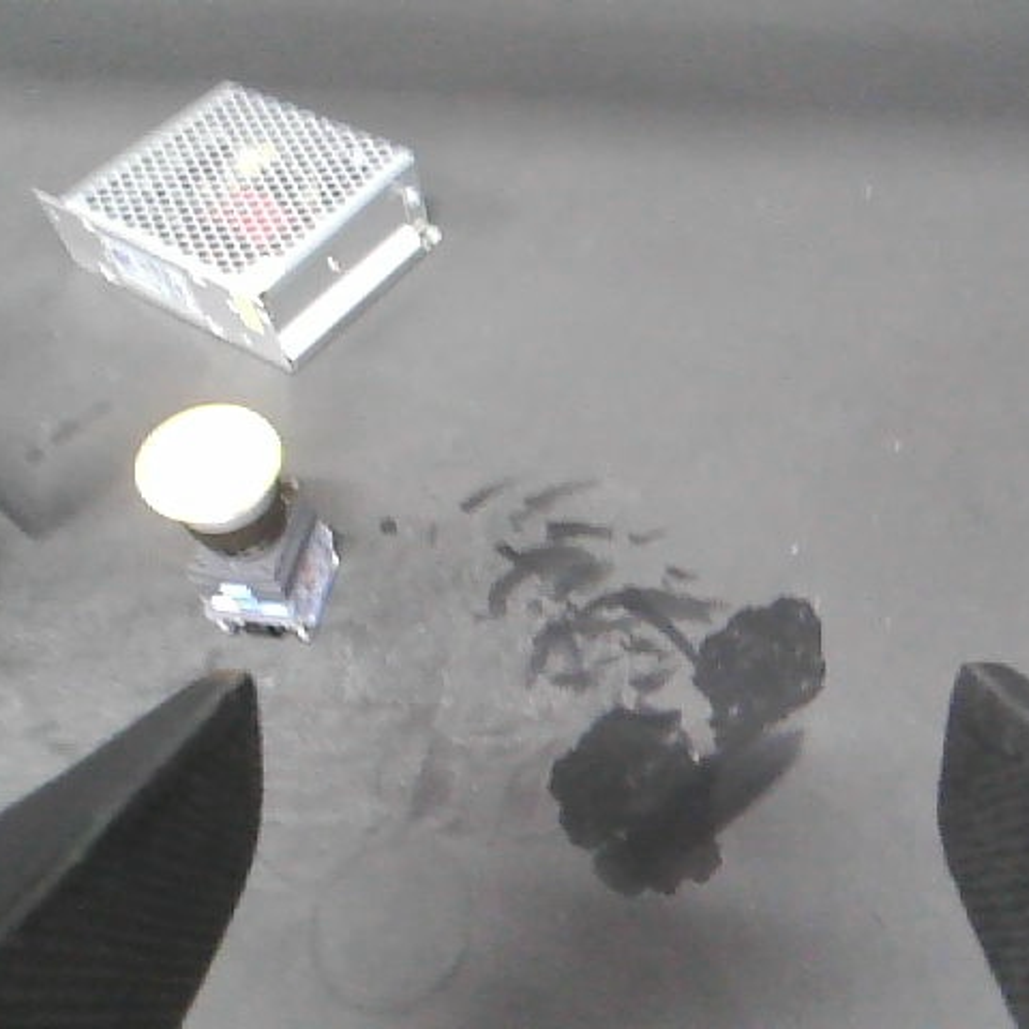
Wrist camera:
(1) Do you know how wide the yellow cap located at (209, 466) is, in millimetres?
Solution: 41 millimetres
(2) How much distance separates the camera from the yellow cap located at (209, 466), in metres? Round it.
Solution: 0.30 metres
